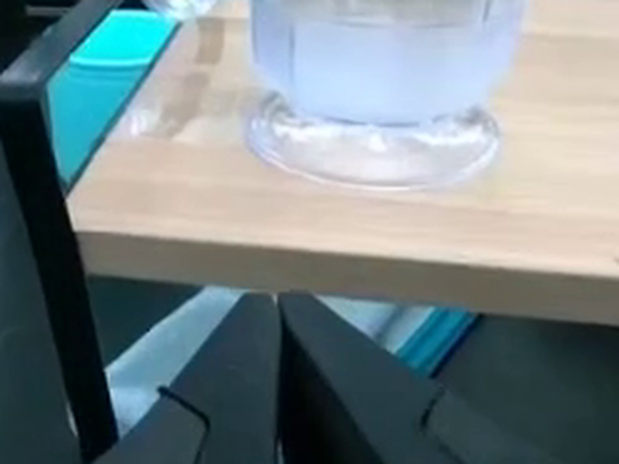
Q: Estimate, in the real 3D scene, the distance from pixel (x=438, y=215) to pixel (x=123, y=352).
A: About 7.6 inches.
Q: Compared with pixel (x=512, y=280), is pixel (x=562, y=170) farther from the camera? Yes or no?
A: Yes.
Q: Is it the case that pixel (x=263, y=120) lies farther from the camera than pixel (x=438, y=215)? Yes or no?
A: Yes.
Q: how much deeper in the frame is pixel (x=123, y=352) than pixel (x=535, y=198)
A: About 5.6 inches.
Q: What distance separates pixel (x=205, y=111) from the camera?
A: About 9.0 inches.
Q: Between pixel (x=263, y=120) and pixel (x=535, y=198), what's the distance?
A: About 2.8 inches.
